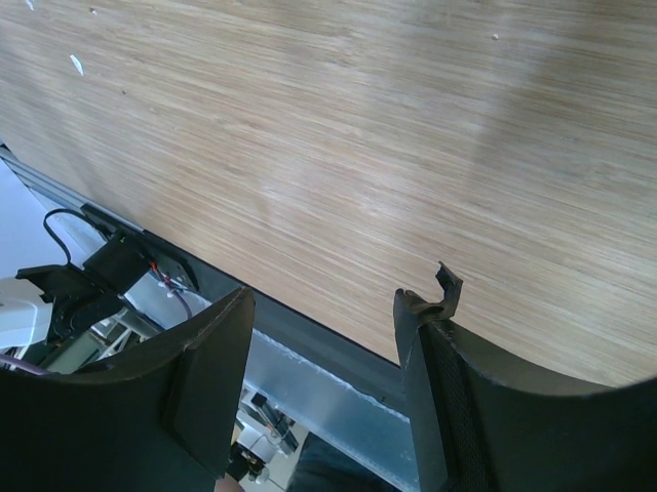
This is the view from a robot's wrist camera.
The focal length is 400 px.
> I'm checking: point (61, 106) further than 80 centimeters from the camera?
No
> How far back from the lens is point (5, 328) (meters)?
0.393
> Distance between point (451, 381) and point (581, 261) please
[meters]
0.126
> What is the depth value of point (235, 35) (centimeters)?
18.7
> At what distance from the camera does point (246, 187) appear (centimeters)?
28.2
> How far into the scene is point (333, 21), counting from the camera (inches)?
6.1
